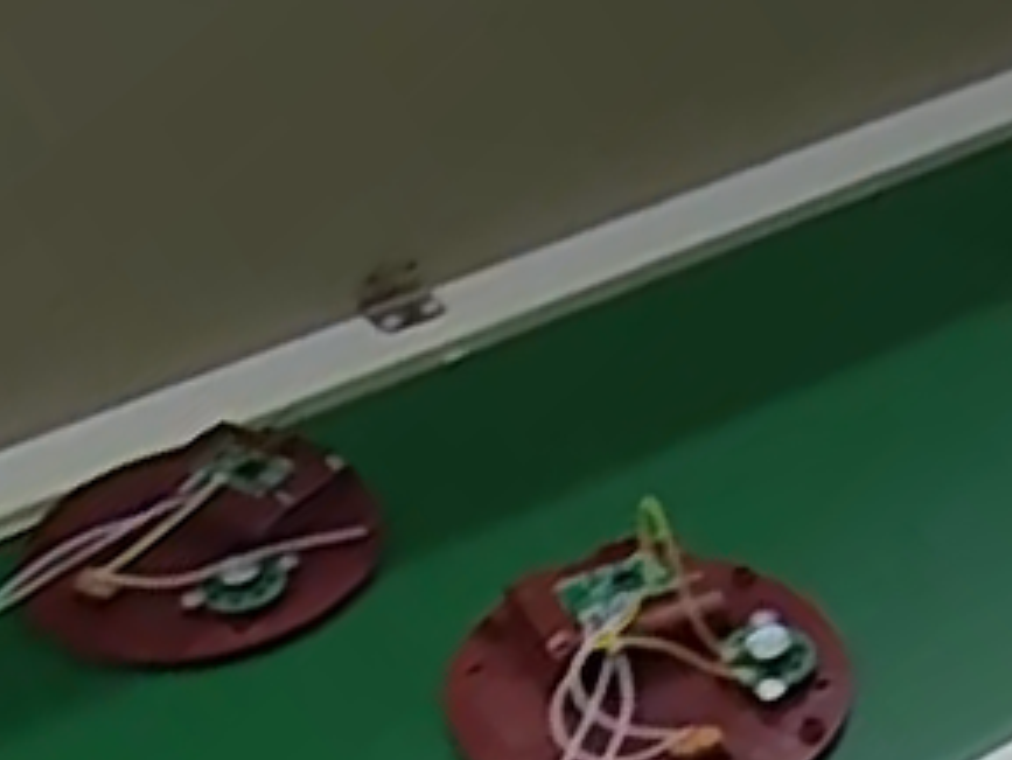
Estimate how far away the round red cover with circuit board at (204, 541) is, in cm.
69.9
